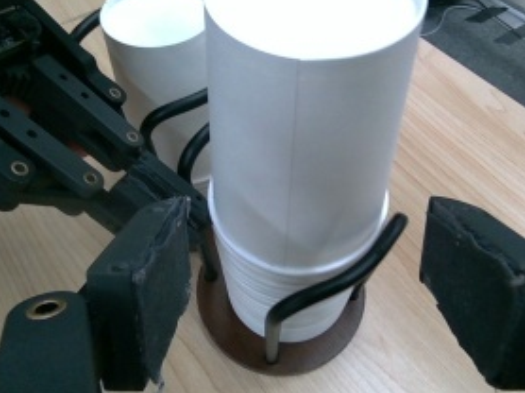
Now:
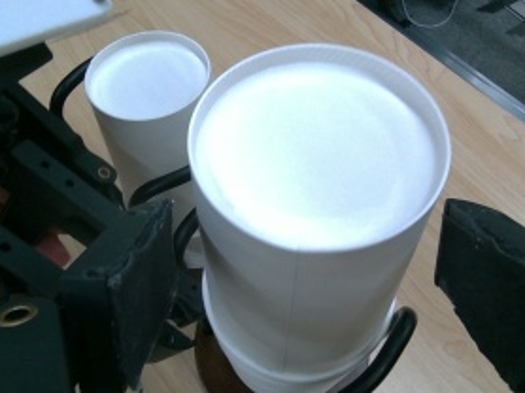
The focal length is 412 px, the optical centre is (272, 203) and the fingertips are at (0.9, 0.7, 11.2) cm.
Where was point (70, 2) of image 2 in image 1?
out of view
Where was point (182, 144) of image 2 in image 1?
[186, 76]
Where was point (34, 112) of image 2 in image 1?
[54, 31]
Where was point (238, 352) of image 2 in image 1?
[240, 248]
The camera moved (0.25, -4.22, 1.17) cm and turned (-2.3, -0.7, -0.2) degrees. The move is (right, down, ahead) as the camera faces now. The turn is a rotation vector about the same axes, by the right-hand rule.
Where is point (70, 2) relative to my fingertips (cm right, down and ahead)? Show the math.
Same point in image 1: out of view, so can't triangulate
Depth: about 10.9 cm
Right of the camera = (x - centre x) * depth / focal length = (70 - 272) * 10.9 / 412 = -5.3 cm
Down from the camera = (y - centre y) * depth / focal length = (2 - 203) * 10.9 / 412 = -5.3 cm
Offset = (right, down, depth) - fingertips = (-5.3, -5.3, 10.9) - (0.9, 0.7, 11.2) = (-6.2, -6.0, -0.3) cm
Between the fingers? no
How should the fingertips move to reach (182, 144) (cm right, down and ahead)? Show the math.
Same point in image 1: (186, 76)
Lens distortion: small
Corrected for the turn = (186, 76) rotated by (2.3, 0.7, 0.2) degrees = (191, 58)
Parallax in y = 58 - 144 = -86 px
Pixels from centre = 58 - 203 = -145 px
Depth = (focal length * move down - pixels from centre * move ahead) / parallax = (412 * (-4.22) - (-145) * 1.17) / (-86) = (-1738.64 - (-169.65)) / (-86) = -1568.99 / (-86) = 18.2 cm
Right of the camera = (x - centre x) * depth / focal length = (182 - 272) * 18.2 / 412 = -4.0 cm
Down from the camera = (y - centre y) * depth / focal length = (144 - 203) * 18.2 / 412 = -2.6 cm
Offset = (right, down, depth) - fingertips = (-4.0, -2.6, 18.2) - (0.9, 0.7, 11.2) = (-4.9, -3.3, 7.0) cm
Between the fingers? no
